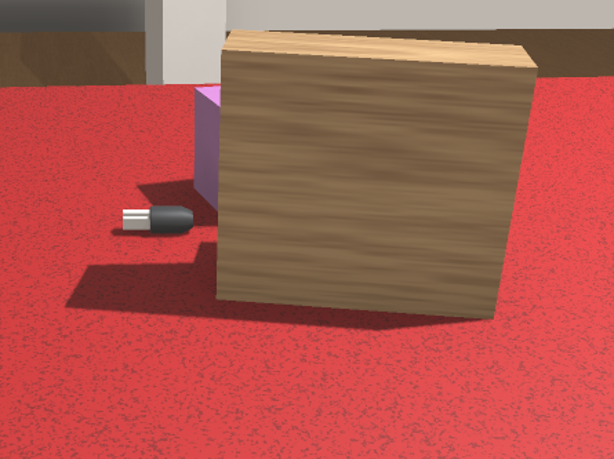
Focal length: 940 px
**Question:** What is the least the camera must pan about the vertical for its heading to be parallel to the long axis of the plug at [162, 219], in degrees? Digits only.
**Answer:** 79

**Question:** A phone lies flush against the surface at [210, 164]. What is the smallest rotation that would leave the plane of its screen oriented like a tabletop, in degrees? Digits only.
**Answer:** 90

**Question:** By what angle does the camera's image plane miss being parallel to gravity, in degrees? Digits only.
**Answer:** 23

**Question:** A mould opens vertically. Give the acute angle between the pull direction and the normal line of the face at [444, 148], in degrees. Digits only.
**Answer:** 90

